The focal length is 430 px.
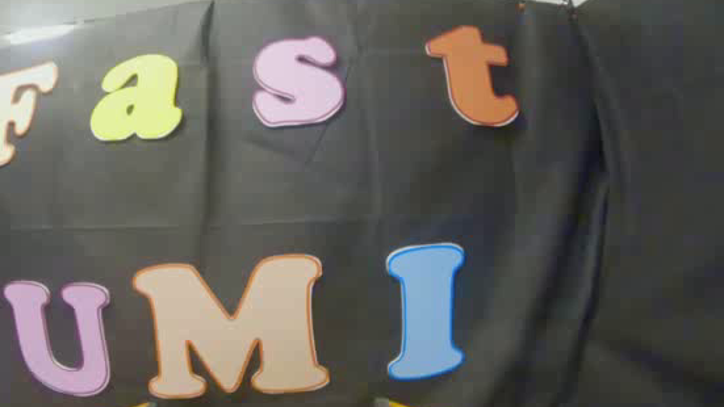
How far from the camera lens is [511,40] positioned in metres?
1.003

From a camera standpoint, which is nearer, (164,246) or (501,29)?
(164,246)

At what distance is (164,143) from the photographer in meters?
0.797

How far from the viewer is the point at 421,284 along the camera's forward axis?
82.7cm

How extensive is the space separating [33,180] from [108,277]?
32.0cm

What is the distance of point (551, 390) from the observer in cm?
80.4

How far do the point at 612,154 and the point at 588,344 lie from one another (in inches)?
19.62

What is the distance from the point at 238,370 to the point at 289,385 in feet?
0.352

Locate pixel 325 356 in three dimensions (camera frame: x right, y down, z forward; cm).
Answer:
(-6.2, 33.8, 77.0)

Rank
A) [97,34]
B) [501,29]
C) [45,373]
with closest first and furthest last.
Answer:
[45,373] < [97,34] < [501,29]

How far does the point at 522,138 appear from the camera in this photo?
931 mm

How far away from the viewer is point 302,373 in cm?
75.4

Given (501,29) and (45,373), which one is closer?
(45,373)

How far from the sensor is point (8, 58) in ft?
2.509

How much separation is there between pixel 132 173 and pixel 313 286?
1.505 ft

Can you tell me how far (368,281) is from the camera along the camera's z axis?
2.669ft

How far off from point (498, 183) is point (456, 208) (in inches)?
4.96

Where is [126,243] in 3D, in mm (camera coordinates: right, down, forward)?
(-466, 87, 739)

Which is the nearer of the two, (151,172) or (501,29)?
(151,172)

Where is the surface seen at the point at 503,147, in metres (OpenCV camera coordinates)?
(0.330, -0.146, 0.924)

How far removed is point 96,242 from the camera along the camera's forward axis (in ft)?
2.374

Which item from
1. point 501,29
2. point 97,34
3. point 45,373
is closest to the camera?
point 45,373

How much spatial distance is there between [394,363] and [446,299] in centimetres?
17.7
